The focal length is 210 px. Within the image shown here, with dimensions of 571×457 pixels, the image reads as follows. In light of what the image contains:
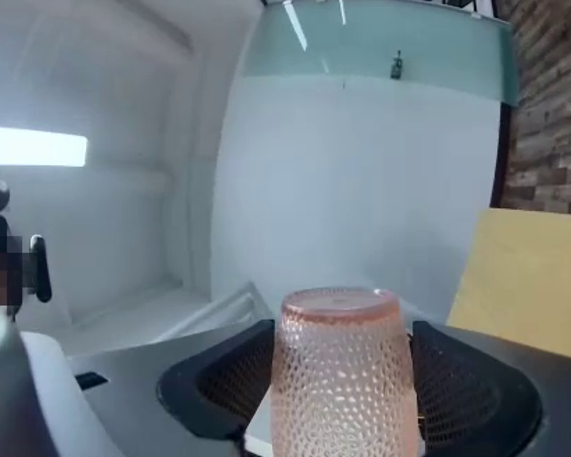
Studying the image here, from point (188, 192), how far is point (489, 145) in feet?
9.200

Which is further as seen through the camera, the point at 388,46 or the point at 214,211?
the point at 214,211

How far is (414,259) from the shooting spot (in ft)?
4.395

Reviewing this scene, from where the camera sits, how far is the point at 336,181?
1.513m

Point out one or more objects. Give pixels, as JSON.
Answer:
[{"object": "cup", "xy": [348, 422]}]

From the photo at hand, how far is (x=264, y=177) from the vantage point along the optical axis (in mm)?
1764

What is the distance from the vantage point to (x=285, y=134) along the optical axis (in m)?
1.635

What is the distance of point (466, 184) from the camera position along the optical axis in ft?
3.637

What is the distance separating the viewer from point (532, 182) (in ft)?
2.343

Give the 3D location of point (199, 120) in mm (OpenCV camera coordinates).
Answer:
(-973, -1144, 2143)

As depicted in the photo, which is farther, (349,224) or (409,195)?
(349,224)

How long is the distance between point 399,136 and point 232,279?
1.928m

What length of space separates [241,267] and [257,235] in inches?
14.72

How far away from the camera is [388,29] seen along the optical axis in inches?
44.92

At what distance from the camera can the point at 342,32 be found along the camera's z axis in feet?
4.272

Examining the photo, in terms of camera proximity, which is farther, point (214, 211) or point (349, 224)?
point (214, 211)

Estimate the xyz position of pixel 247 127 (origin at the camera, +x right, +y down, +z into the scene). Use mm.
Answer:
(-356, -879, 1774)

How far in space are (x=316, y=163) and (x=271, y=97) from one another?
716mm
